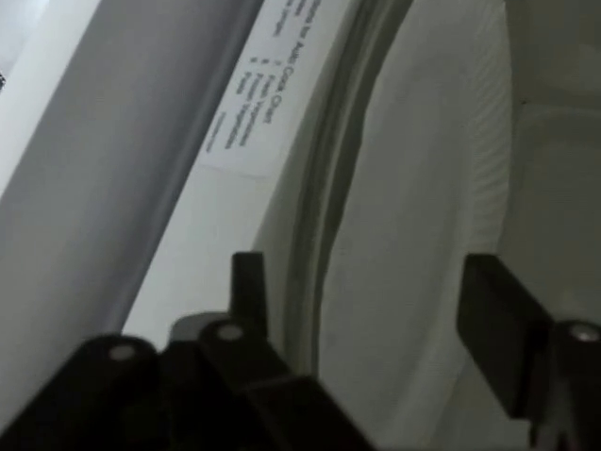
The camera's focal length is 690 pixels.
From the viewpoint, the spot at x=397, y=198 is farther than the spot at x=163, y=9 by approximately 0.046 m.
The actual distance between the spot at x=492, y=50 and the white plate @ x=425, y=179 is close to 0.078 m.
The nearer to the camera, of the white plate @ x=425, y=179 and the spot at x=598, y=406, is the spot at x=598, y=406.
